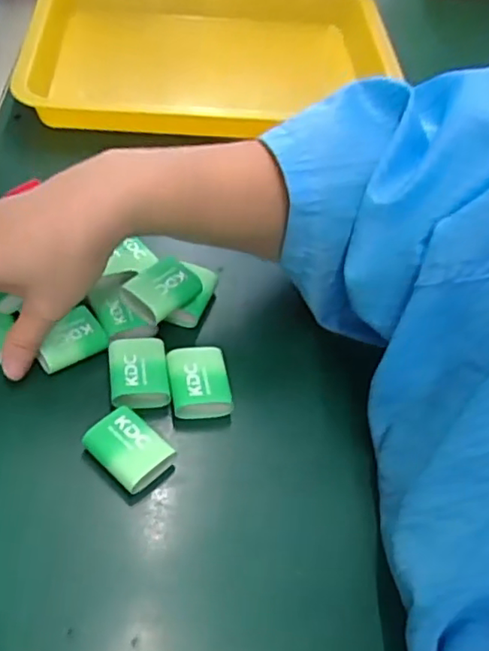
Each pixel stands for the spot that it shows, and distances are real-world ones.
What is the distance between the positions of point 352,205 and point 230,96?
0.48 m

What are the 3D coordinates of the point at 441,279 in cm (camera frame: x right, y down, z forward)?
(8.2, -1.6, 28.5)

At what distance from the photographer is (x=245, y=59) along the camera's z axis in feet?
2.41

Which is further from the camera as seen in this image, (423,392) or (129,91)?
(129,91)

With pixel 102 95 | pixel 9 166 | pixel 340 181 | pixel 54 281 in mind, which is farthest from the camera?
pixel 102 95

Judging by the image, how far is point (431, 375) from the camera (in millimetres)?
307

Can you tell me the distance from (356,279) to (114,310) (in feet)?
0.47

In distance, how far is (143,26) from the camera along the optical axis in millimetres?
696

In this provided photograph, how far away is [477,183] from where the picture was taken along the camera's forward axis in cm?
30.1

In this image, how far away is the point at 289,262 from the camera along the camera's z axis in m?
0.36

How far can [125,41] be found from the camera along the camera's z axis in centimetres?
70.8

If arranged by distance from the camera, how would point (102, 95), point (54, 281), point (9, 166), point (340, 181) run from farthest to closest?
point (102, 95)
point (9, 166)
point (340, 181)
point (54, 281)

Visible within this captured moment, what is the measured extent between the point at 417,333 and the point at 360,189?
8.5cm

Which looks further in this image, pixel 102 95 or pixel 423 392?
pixel 102 95

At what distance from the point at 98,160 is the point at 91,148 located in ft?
0.82

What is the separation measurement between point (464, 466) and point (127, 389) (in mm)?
176

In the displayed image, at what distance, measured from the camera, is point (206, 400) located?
33.9cm

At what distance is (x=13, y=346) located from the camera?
32.2 centimetres

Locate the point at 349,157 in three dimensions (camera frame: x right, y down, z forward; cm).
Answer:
(5.0, -8.2, 34.1)

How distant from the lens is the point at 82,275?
0.31m

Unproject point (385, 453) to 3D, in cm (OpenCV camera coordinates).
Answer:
(7.3, 7.2, 33.0)

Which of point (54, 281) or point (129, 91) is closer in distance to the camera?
point (54, 281)

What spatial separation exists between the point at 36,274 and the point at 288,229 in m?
0.14
